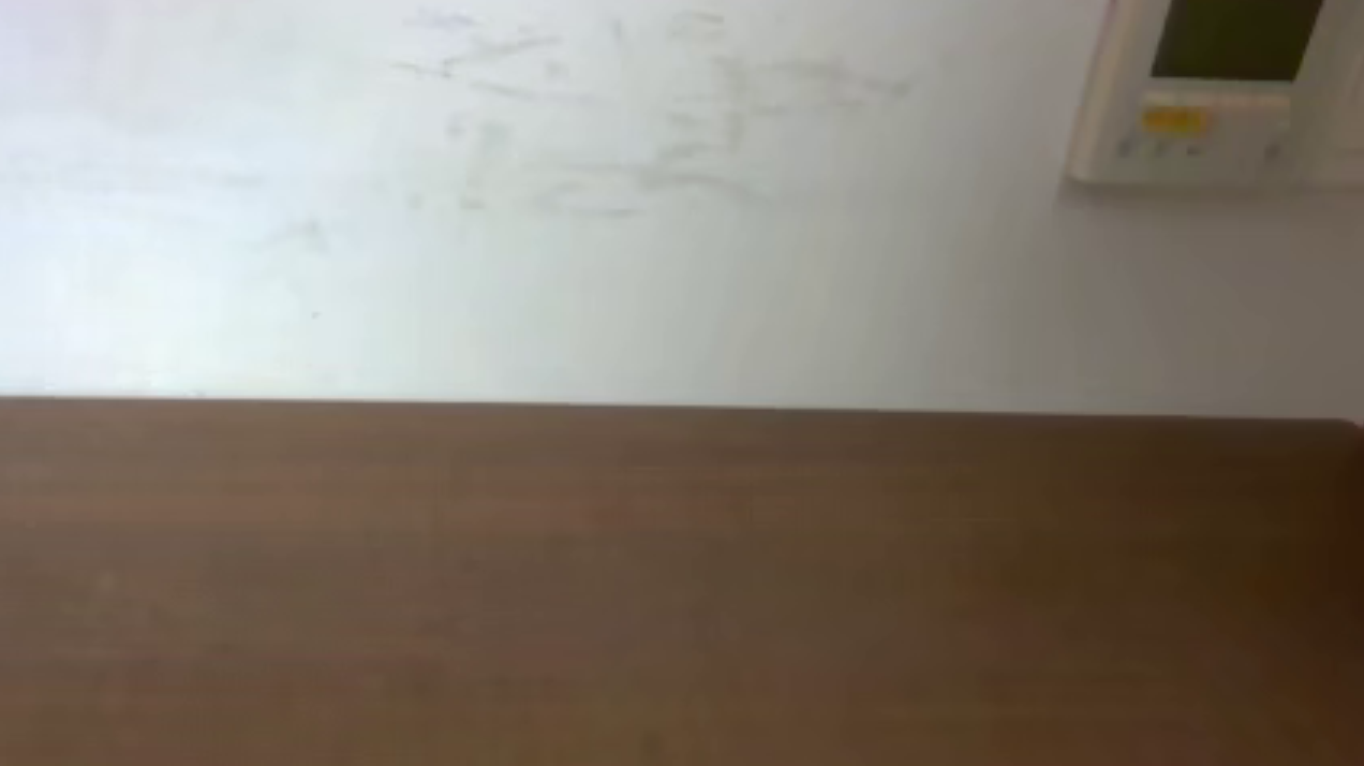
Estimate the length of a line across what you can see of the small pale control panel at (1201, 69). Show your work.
Actual size ≈ 13.7 cm
Endpoints: (1095, 69), (1346, 69)
Size in pixels = 1346 − 1095 = 251 px
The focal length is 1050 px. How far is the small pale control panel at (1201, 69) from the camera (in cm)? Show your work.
Depth = focal length × actual size / size in pixels = 1050 × 13.7 / 251 = 57.3 cm
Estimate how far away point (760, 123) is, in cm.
55.6
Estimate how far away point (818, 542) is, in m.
0.498
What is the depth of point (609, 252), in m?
0.587
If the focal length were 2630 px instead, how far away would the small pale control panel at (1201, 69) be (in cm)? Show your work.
Depth = focal length × actual size / size in pixels = 2630 × 13.7 / 251 = 143.5 cm
